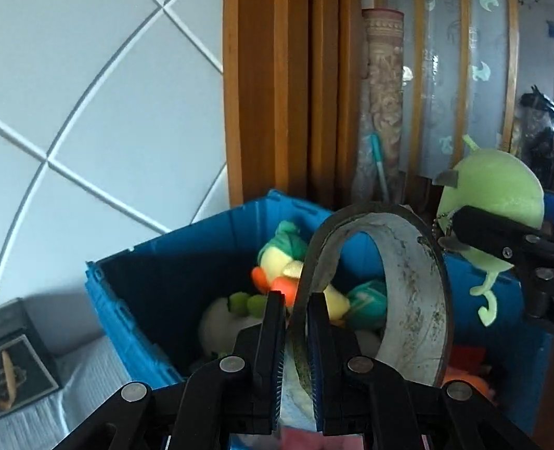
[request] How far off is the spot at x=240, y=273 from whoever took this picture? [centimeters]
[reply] Approximately 65.6 cm.
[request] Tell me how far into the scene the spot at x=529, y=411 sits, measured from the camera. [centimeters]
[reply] Approximately 20.5 cm.
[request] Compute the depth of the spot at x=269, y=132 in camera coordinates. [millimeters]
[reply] Approximately 808 mm.
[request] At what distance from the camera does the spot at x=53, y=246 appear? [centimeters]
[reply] Approximately 57.7 cm.
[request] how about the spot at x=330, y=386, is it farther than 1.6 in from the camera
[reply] Yes.
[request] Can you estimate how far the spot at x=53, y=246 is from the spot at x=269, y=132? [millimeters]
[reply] Approximately 595 mm.
